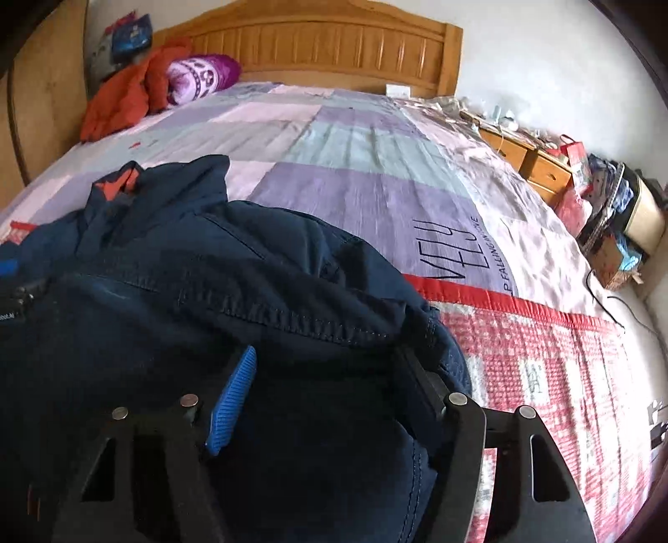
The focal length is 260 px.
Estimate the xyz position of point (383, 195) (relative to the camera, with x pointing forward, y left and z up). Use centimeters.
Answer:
(32.0, -6.9, 11.4)

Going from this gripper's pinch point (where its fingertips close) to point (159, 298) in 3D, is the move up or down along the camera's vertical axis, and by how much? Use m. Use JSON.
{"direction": "up", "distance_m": 0.028}

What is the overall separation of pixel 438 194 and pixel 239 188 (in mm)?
285

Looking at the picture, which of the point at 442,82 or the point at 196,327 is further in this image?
the point at 442,82

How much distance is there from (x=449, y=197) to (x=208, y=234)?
33.8cm

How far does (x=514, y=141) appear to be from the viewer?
1.026 metres

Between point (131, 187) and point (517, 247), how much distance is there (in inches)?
20.47

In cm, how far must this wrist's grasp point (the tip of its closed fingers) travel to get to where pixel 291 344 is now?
2.5

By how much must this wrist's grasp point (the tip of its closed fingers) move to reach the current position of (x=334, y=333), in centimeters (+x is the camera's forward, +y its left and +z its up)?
(-1.1, -0.1, 1.2)

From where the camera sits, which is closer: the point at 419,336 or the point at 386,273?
the point at 419,336

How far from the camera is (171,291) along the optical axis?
11.9 cm

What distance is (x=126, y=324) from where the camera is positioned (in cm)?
10.7

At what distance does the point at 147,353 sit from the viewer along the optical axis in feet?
0.343

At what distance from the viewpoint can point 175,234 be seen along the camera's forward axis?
159 mm

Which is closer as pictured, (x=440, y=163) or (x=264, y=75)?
(x=440, y=163)

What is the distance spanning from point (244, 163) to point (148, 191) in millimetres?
200

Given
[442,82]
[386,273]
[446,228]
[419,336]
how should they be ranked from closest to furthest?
[419,336], [386,273], [446,228], [442,82]

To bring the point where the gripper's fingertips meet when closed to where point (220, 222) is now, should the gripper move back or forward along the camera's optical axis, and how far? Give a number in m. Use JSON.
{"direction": "forward", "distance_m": 0.051}

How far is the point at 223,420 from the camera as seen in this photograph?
0.066 meters

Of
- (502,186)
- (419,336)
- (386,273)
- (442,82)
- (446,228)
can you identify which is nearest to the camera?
(419,336)

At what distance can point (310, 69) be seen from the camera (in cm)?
113.0

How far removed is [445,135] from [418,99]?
0.764 metres

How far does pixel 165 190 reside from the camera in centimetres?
20.2

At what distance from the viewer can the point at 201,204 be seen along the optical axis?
210mm

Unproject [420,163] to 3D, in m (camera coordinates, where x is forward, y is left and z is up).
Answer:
(0.431, -0.169, 0.224)

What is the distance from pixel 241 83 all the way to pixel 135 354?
1.724m

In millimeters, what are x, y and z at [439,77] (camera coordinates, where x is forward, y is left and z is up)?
(1052, -640, 1212)
